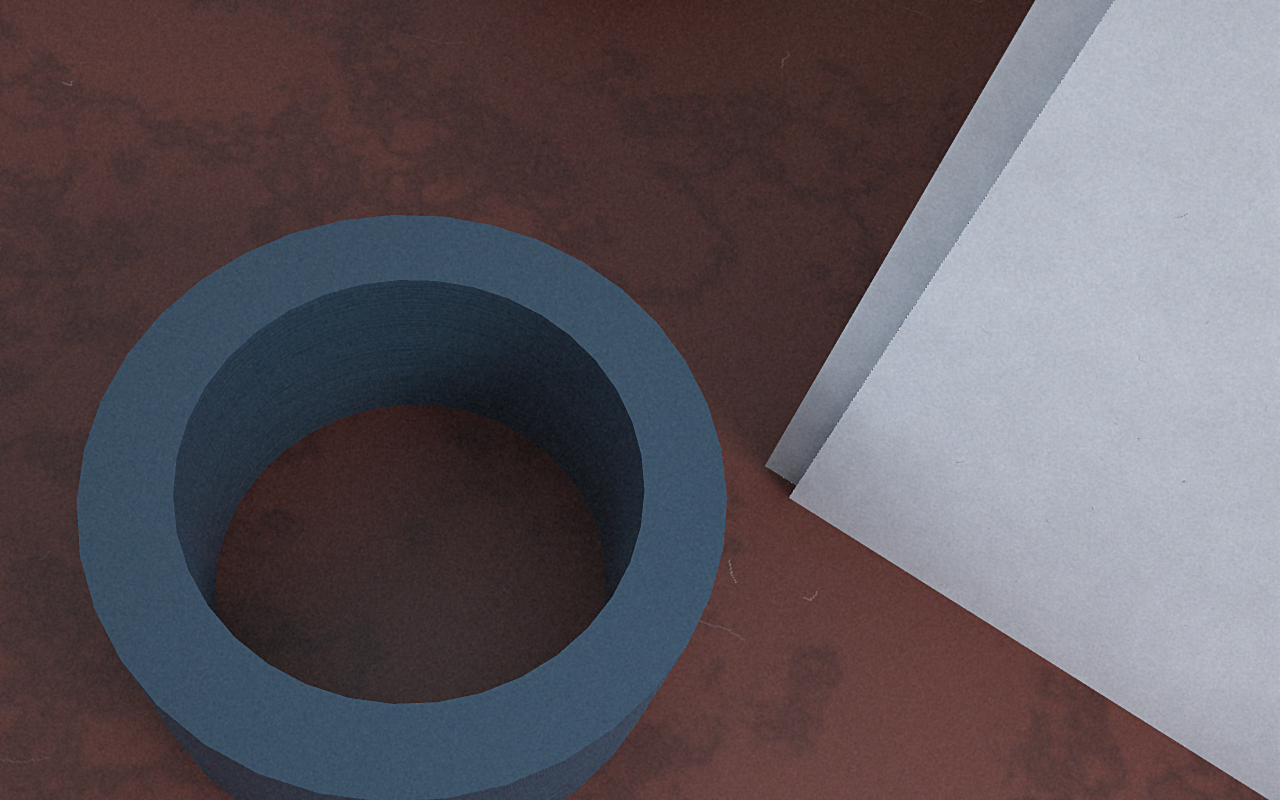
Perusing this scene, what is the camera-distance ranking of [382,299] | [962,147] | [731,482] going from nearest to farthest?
[962,147] < [382,299] < [731,482]

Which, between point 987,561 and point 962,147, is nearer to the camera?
point 962,147

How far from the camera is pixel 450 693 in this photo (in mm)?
238

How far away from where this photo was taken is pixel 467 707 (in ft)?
0.62

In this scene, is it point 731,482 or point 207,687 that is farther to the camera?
point 731,482

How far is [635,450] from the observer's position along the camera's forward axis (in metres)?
0.22

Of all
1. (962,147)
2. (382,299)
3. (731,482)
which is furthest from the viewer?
(731,482)

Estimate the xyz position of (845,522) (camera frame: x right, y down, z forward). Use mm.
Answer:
(43, 26, 264)

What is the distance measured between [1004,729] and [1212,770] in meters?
0.04

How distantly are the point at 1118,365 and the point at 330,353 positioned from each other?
13.9cm

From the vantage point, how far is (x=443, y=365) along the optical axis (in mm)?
251

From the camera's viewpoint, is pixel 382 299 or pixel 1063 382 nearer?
pixel 1063 382

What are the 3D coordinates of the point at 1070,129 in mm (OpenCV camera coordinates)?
(55, -35, 161)

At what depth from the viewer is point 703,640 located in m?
0.25

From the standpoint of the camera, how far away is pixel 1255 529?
19.7cm

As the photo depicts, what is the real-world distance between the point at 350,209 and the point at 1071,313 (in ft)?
0.55

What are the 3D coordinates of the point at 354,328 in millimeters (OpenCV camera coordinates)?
(-53, -13, 233)

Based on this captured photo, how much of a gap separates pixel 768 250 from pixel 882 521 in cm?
7.7

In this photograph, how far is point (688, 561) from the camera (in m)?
0.21

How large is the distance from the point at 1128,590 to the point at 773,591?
0.07 metres

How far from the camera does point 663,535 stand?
20.8cm

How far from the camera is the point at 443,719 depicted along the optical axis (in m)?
0.19

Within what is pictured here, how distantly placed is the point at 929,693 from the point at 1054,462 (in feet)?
0.21
